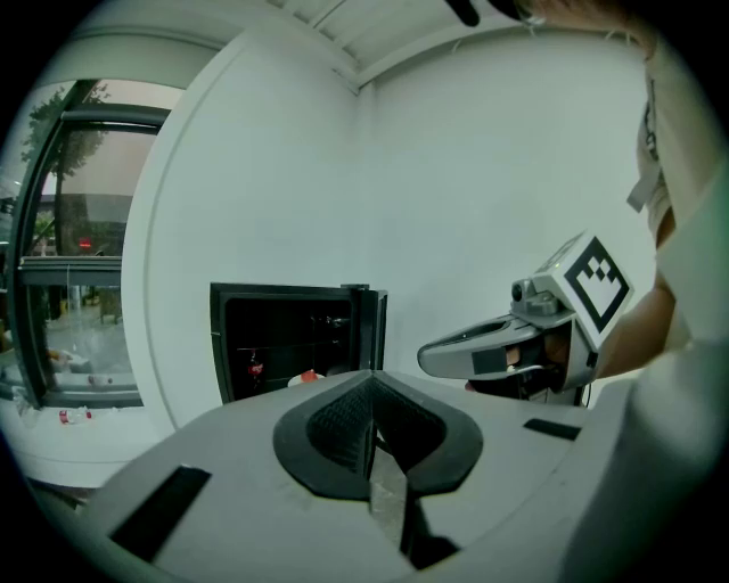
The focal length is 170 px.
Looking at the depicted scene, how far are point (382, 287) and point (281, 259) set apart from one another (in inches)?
19.63

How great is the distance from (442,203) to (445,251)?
0.221 meters

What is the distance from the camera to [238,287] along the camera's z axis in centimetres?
31.6

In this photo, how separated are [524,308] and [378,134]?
126.7 cm

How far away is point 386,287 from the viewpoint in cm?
85.5

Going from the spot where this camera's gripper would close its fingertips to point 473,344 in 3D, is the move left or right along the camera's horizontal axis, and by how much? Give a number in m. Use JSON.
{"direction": "right", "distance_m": 0.076}

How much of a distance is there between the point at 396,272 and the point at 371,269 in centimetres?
15.4

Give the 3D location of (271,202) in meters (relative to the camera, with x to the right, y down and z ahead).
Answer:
(-0.437, -0.395, 0.666)

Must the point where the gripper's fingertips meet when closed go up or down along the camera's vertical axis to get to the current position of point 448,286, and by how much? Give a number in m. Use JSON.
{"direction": "up", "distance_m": 0.067}

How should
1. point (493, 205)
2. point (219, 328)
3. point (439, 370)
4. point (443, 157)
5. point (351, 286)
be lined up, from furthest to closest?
1. point (443, 157)
2. point (493, 205)
3. point (351, 286)
4. point (219, 328)
5. point (439, 370)

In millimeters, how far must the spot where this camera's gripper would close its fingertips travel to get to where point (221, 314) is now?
369

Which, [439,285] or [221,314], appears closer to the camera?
[221,314]

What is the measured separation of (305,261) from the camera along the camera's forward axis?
0.798 m

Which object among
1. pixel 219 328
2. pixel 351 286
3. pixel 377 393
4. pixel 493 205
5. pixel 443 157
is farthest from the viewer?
pixel 443 157

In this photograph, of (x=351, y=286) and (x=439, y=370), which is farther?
(x=351, y=286)

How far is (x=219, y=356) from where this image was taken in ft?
0.955

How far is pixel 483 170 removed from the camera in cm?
56.5

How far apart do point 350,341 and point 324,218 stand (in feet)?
2.225

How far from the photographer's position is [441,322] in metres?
0.690

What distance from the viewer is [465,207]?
62.4 cm

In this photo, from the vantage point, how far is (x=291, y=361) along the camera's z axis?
628mm

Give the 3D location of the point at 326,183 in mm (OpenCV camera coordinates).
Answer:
(-236, -592, 857)

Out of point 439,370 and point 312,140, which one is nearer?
point 439,370

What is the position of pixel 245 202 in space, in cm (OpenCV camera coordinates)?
(-51.8, -36.9, 58.7)

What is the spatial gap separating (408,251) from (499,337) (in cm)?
71.2

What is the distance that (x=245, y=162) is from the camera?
556 millimetres

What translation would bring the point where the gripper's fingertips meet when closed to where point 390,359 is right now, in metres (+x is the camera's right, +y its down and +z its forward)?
(0.101, 0.301, 0.723)
